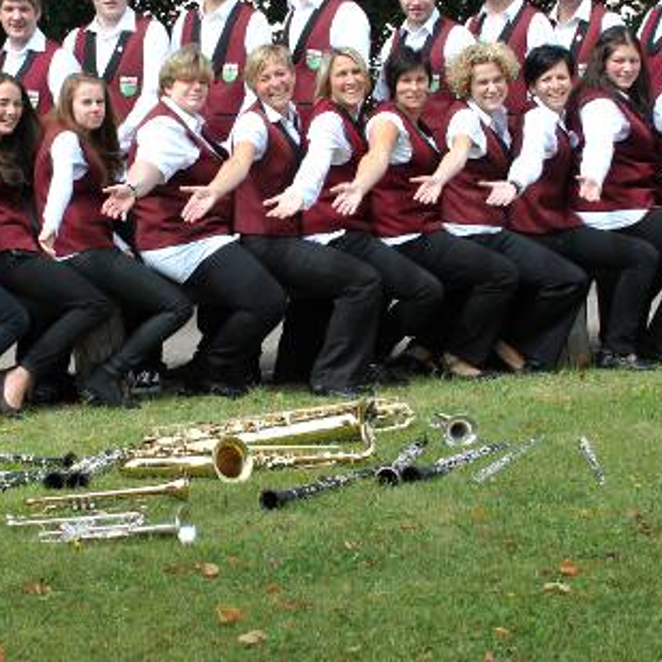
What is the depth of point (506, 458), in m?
7.504
